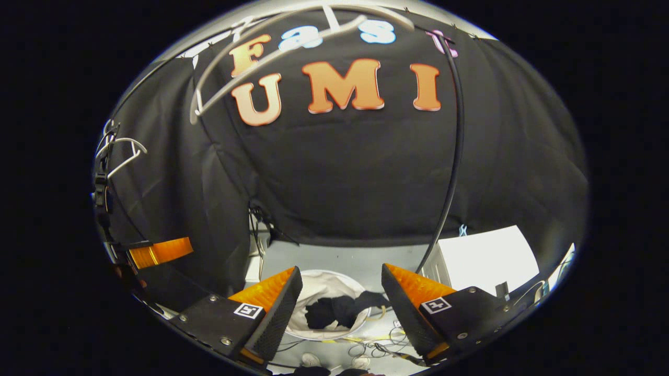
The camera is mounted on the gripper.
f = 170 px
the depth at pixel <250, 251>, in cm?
Roughly 114.5 cm from the viewpoint.
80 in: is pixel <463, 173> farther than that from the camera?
no
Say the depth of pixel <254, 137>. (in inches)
Estimated at 31.9 in.
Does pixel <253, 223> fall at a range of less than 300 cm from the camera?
yes
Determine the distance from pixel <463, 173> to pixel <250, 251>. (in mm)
1714 mm
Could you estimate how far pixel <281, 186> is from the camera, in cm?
That's 101.0 cm.
